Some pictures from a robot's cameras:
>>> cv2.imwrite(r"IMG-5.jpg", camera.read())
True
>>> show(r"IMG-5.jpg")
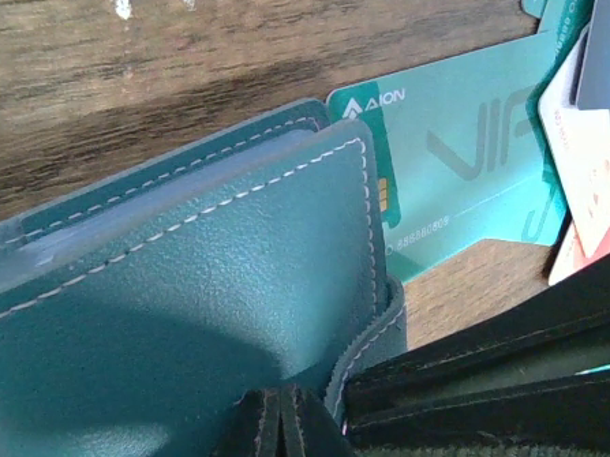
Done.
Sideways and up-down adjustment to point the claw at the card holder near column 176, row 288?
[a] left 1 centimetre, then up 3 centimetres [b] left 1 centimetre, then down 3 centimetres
a
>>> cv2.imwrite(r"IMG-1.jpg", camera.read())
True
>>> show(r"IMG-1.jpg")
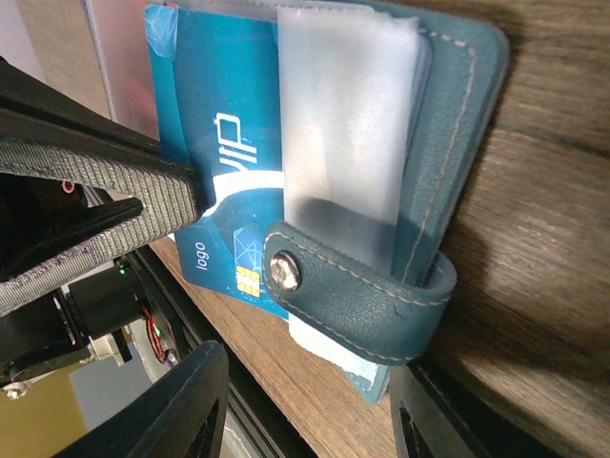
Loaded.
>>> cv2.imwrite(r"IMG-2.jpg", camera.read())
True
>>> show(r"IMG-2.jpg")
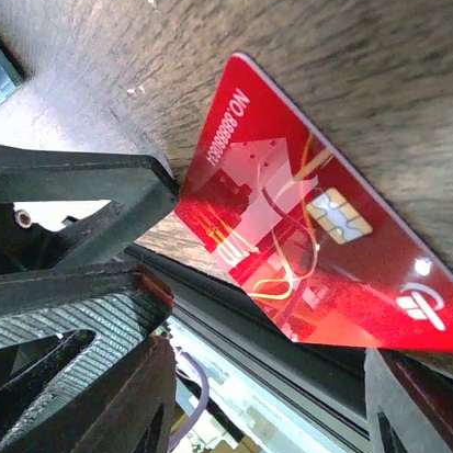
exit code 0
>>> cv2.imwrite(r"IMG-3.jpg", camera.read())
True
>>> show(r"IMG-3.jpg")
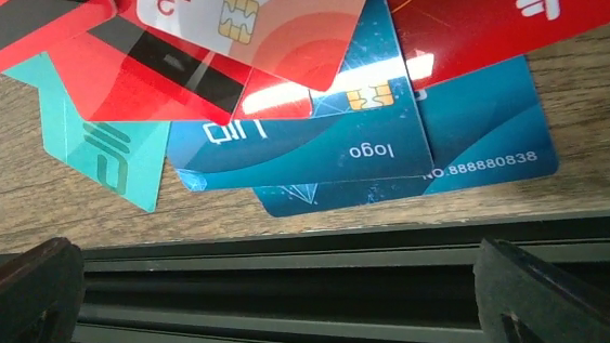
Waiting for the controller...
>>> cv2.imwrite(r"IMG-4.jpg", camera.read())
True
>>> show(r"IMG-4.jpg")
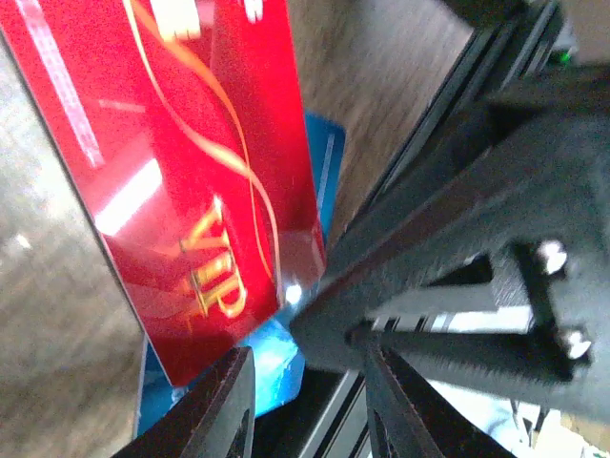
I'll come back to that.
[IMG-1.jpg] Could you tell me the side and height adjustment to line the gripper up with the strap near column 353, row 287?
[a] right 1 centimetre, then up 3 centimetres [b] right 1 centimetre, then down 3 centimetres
a
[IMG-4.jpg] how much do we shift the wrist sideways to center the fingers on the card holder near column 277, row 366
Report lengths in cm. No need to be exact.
Left 1 centimetre.
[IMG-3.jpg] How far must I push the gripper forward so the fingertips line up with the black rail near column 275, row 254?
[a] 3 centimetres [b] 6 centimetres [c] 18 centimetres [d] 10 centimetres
b
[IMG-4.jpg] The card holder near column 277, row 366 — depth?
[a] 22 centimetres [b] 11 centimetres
b
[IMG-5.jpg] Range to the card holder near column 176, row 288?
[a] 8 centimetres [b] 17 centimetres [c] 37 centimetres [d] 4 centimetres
a
